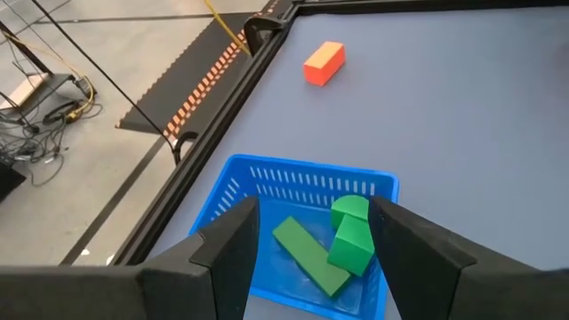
* **width of the salmon block in scene (cm):** 3.9
* **the salmon block measured length (cm):** 6.9
* **farther target (the salmon block, the blue slatted plastic tray):** salmon block
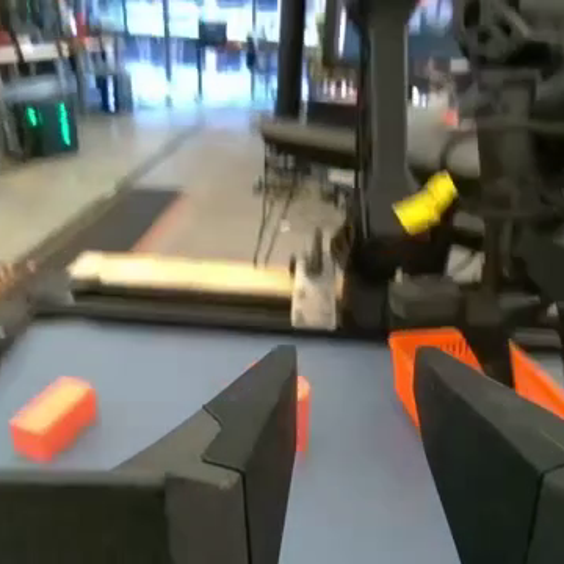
* **width of the block @ <49, 423> in scene (cm):** 4.7
